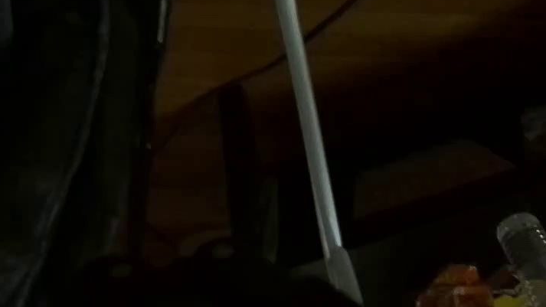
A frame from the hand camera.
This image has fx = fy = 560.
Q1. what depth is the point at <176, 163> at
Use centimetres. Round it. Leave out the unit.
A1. 123

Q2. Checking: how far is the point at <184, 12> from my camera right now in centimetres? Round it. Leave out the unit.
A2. 98

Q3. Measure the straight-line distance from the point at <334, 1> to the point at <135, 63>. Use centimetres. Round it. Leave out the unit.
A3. 46

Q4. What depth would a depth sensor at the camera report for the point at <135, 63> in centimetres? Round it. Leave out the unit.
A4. 67

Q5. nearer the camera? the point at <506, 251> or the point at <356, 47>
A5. point at <506, 251>

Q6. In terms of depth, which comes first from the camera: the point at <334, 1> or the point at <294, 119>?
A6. point at <334, 1>

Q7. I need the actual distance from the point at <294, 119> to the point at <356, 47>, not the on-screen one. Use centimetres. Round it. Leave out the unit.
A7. 21

